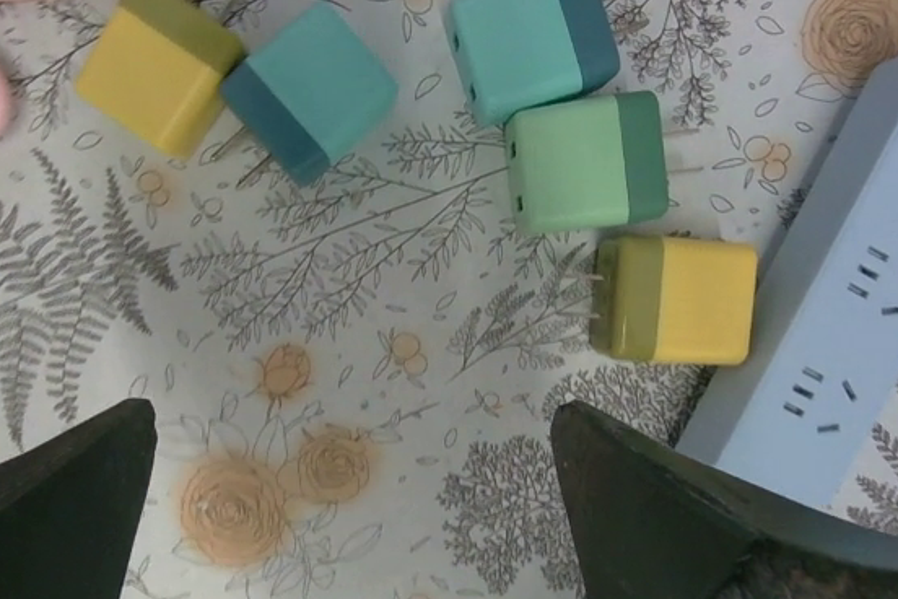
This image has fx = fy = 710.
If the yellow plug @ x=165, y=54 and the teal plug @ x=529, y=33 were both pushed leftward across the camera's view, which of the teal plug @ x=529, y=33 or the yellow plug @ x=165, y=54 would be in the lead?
the yellow plug
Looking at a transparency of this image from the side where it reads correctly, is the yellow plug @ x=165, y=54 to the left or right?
left
